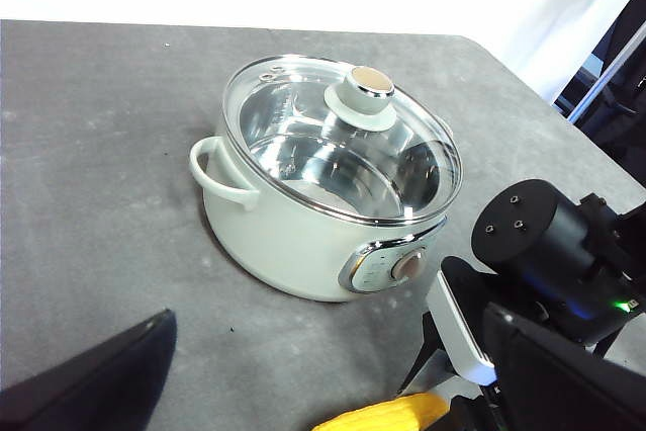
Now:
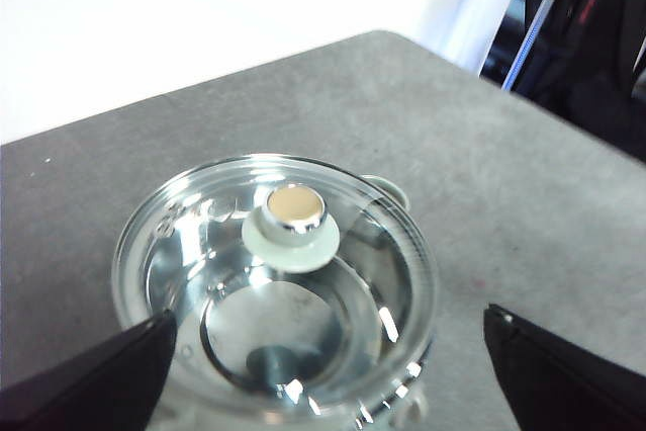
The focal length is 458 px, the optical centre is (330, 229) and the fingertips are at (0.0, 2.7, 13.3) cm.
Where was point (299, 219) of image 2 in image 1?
[371, 87]
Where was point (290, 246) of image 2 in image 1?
[358, 111]
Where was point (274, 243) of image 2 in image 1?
[347, 106]
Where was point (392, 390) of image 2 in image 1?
[404, 233]
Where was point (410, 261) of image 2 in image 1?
[442, 171]
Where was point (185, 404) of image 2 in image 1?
[256, 179]
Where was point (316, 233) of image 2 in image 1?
[380, 106]
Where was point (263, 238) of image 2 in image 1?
[340, 101]
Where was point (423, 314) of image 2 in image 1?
[442, 199]
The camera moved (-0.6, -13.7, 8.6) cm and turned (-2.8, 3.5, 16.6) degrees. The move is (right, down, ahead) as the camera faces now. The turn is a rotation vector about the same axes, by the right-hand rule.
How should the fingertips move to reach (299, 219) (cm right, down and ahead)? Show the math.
Match in image 1: (371, 87)
Lens distortion: small
Without the rotation = (371, 87) rotated by (2.8, -3.5, -16.6) degrees = (298, 61)
Shift in y = 61 − 219 = -158 px
Pixels from centre = 61 − 229 = -168 px
Depth = (focal length × move down − pixels from centre × move ahead) / shift = (458 × (-13.7) − (-168) × 8.6) / (-158) = (-6274.6 − (-1444.8)) / (-158) = -4829.8 / (-158) = 30.6 cm
Right of the camera = (x − centre x) × depth / focal length = (299 − 330) × 30.6 / 458 = -2.1 cm
Down from the camera = (y − centre y) × depth / focal length = (219 − 229) × 30.6 / 458 = -0.7 cm
From the fingertips = (right, down, depth) − fingertips = (-2.1, -0.7, 30.6) − (0.0, 2.7, 13.3) = (-2.1, -3.4, 17.3) cm
Between the fingers? no
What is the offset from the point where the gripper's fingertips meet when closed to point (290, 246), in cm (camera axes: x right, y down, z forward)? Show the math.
Match in image 1: (358, 111)
Lens distortion: small
Without the rotation = (358, 111) rotated by (2.8, -3.5, -16.6) degrees = (292, 88)
Shift in y = 88 − 246 = -158 px
Pixels from centre = 88 − 229 = -141 px
Depth = (focal length × move down − pixels from centre × move ahead) / shift = (458 × (-13.7) − (-141) × 8.6) / (-158) = (-6274.6 − (-1212.6)) / (-158) = -5062 / (-158) = 32.0 cm
Right of the camera = (x − centre x) × depth / focal length = (290 − 330) × 32.0 / 458 = -2.8 cm
Down from the camera = (y − centre y) × depth / focal length = (246 − 229) × 32.0 / 458 = 1.2 cm
From the fingertips = (right, down, depth) − fingertips = (-2.8, 1.2, 32.0) − (0.0, 2.7, 13.3) = (-2.8, -1.5, 18.7) cm
Between the fingers? no
